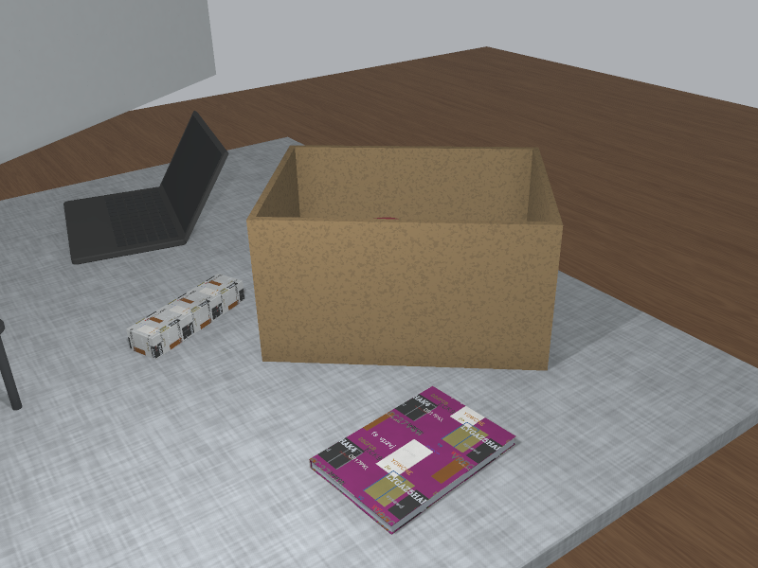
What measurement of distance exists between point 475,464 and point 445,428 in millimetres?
70

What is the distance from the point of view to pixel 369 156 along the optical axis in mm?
1215

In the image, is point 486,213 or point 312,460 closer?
point 312,460

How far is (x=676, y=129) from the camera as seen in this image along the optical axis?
469.4cm

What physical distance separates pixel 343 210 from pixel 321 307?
0.953 feet

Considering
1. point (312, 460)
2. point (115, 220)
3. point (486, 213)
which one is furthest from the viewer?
point (115, 220)

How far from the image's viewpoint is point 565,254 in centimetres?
320.8

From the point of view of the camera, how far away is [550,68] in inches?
242.93

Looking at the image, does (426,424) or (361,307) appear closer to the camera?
(426,424)

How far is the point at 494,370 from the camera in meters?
1.041

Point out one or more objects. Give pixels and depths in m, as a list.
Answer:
- box [185,316]: 1.112 m

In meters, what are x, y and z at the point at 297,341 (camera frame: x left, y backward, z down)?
(0.114, -1.050, 0.080)

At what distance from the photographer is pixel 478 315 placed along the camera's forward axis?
3.298ft

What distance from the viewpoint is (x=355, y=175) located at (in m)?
1.233

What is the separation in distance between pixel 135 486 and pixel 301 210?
22.22 inches

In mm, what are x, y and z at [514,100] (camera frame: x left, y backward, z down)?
(-958, -5338, -1301)

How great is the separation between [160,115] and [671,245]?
352.4cm

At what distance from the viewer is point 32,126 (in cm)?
453.1
